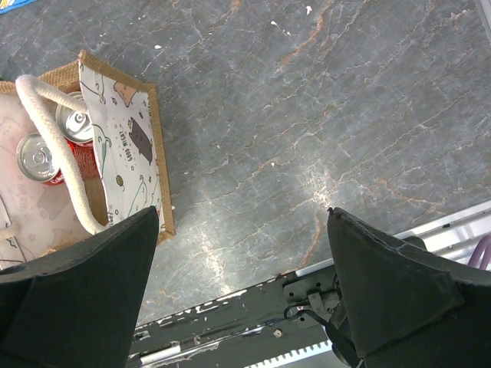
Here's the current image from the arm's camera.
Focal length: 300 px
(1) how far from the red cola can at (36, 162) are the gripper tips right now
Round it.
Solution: 29 centimeters
